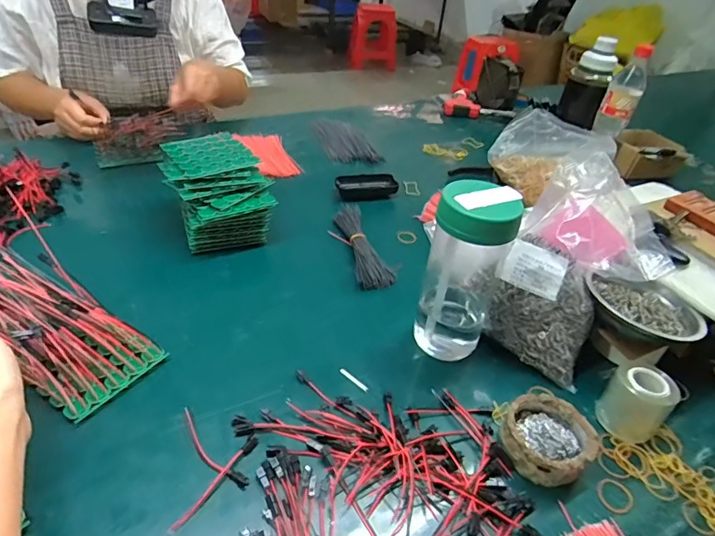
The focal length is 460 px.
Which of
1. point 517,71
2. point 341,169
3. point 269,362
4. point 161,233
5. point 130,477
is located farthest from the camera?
point 517,71

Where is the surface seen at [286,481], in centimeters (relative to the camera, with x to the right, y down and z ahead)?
(-6.4, 19.1, 41.6)

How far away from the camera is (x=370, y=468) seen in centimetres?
42.9

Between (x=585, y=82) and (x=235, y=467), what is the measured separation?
3.457 feet

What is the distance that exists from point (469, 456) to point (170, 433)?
0.30m

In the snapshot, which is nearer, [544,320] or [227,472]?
[227,472]

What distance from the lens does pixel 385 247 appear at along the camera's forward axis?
2.432 ft

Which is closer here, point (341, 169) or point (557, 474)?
point (557, 474)

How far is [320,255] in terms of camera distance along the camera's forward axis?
693 millimetres

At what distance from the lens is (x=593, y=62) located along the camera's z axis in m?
1.04

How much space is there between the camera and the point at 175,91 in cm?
92.2

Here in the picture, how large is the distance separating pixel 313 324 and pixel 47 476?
0.30 m

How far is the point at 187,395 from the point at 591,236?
465 millimetres

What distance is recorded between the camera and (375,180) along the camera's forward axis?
2.949 feet

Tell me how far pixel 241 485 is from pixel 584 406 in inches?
14.92

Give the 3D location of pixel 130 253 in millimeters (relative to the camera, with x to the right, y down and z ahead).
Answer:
(-330, -21, 675)

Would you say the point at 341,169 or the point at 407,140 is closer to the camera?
the point at 341,169

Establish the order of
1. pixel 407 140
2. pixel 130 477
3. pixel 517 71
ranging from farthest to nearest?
1. pixel 517 71
2. pixel 407 140
3. pixel 130 477

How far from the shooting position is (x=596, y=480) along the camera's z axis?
0.46 meters

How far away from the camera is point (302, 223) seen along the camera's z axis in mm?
771

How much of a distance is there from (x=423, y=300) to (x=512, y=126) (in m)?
0.65

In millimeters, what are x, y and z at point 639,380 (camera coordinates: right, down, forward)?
(300, 120, 494)

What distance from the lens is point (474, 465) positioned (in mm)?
467
